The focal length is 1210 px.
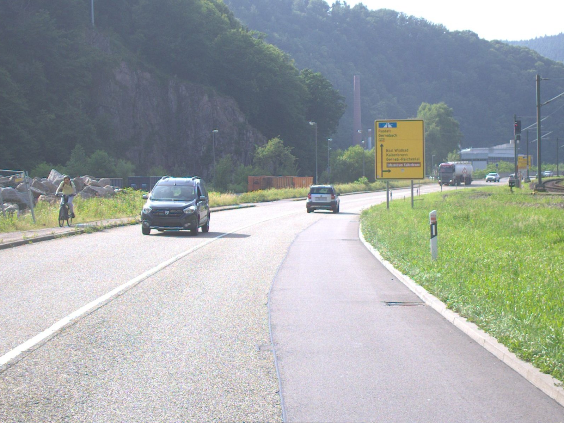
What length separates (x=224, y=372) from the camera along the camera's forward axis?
33.9 feet

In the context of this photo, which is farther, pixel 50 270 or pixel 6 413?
pixel 50 270

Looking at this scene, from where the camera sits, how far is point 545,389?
9.31 metres

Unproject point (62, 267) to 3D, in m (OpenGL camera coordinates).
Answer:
(-4.15, -1.05, -22.76)

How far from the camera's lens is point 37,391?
9.26 m

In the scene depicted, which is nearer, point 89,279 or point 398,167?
point 89,279

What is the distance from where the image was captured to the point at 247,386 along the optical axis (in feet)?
31.7

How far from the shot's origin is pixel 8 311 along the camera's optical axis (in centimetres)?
1489

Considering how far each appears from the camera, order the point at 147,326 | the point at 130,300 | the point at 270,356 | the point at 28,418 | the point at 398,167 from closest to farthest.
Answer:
the point at 28,418 < the point at 270,356 < the point at 147,326 < the point at 130,300 < the point at 398,167

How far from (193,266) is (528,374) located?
14389 mm

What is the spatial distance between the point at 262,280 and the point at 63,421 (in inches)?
492

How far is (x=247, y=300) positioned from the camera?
16.8m

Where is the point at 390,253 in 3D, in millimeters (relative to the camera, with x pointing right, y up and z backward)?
(2394, -930, -26803)

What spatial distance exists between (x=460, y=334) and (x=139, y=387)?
15.5ft

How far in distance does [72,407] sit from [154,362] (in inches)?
90.8

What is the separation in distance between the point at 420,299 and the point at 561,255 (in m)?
5.18

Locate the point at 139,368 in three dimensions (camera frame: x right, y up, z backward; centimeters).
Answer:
(-124, -136, -1050)

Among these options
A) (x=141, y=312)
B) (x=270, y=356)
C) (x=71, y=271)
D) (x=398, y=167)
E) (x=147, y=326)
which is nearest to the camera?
(x=270, y=356)

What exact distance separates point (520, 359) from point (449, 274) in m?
7.98

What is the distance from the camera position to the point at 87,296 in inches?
670

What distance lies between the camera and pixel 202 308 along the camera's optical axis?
15.7 metres

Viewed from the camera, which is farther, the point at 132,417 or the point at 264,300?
the point at 264,300

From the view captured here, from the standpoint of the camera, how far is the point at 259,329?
13490 millimetres
